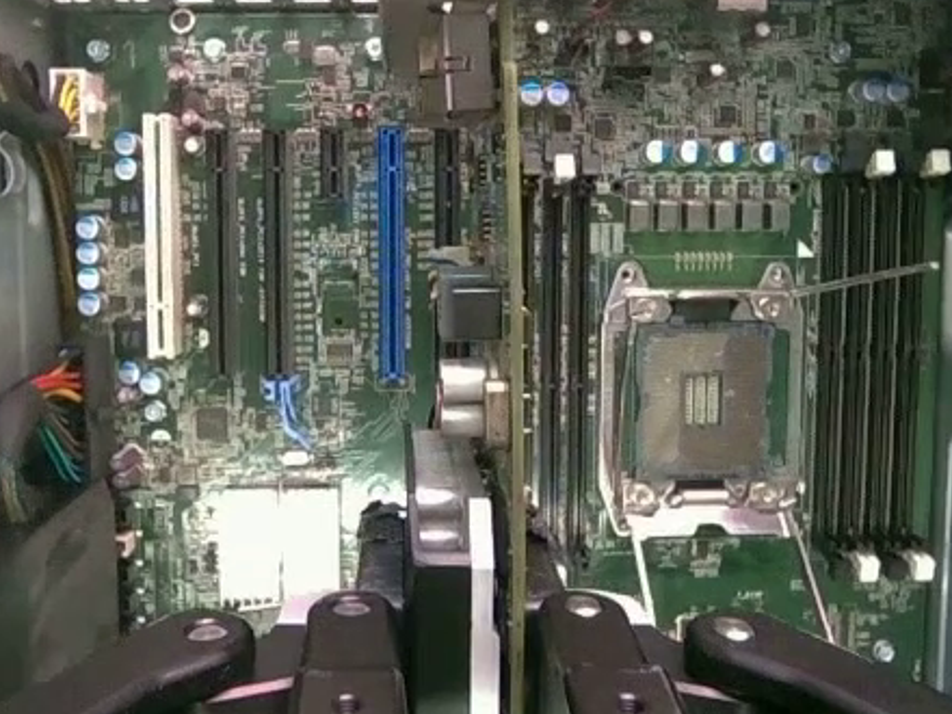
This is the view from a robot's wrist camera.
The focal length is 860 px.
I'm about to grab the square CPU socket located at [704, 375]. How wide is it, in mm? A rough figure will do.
approx. 49 millimetres
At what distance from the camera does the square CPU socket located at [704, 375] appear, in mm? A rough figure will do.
approx. 316 millimetres
